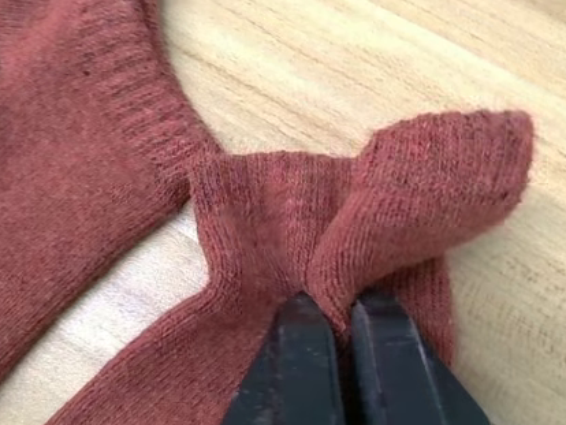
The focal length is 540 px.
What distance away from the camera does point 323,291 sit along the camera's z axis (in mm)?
85

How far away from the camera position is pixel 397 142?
3.53 inches

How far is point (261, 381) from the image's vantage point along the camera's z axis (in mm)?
69

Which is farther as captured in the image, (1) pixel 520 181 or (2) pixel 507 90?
(2) pixel 507 90

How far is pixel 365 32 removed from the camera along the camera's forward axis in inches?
5.39

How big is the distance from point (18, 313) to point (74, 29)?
0.064 meters

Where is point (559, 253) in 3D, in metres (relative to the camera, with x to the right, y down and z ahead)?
(0.062, 0.009, 0.119)

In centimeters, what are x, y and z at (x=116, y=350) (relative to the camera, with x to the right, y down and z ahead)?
(-3.3, 2.8, 10.5)

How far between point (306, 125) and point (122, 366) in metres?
0.069

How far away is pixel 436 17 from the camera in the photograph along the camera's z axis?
5.42 inches

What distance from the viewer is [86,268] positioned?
0.108 m

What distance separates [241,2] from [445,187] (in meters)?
0.083

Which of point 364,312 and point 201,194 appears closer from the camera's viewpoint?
point 364,312

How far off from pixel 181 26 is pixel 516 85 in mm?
84

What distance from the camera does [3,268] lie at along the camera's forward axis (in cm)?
10.7

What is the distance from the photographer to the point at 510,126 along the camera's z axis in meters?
0.082

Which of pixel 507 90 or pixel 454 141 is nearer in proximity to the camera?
pixel 454 141

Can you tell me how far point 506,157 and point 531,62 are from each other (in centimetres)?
6.5

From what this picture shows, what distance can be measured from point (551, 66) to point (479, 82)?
1.9 cm

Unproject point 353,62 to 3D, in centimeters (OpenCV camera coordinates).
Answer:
(1.7, -3.7, 13.4)

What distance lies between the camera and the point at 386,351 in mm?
71
